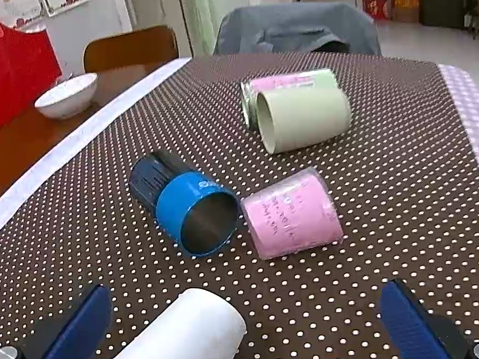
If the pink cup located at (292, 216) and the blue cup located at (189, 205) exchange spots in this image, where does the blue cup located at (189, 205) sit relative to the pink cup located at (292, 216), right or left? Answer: right
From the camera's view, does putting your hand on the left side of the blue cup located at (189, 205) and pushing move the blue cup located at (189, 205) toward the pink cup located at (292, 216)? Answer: yes
